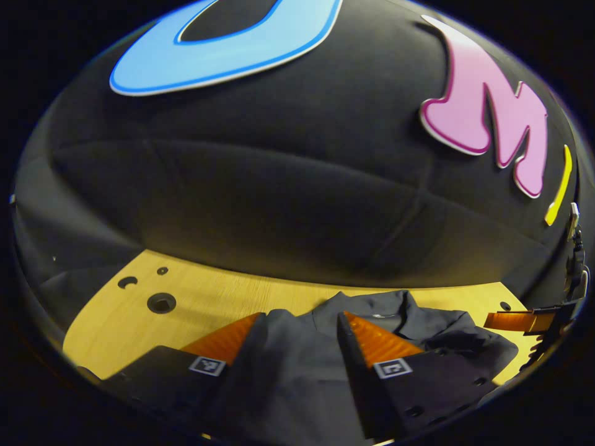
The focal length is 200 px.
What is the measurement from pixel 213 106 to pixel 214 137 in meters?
0.042

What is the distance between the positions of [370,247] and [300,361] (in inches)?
8.12

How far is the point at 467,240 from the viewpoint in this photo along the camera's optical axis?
0.838 ft

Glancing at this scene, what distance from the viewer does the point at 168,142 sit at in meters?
0.186

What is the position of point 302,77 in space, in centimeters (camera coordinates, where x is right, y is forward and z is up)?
(0.3, 14.3, 16.2)

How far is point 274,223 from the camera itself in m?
0.259

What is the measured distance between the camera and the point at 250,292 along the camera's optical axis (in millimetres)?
319

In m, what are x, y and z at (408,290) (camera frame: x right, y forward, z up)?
(0.225, 0.337, -0.157)

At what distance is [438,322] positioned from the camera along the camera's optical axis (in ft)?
0.864

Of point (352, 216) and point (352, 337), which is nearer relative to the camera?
point (352, 337)

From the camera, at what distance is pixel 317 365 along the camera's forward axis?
0.191 meters

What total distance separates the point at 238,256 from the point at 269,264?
53 mm

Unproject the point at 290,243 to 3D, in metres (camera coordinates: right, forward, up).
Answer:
(-0.009, 0.281, -0.033)

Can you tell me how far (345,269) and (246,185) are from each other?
21.4 cm

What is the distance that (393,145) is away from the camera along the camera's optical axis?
18.0cm

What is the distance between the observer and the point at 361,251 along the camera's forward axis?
28.0 centimetres

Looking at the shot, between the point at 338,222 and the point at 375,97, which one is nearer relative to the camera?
the point at 375,97

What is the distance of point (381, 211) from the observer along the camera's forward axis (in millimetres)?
232

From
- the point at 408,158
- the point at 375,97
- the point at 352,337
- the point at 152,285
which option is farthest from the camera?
the point at 152,285

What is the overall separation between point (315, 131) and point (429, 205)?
178mm

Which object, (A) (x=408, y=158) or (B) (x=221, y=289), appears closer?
(A) (x=408, y=158)

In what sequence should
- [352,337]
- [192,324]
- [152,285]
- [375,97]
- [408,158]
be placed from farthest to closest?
[152,285]
[192,324]
[408,158]
[375,97]
[352,337]

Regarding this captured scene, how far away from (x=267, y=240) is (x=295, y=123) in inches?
7.13
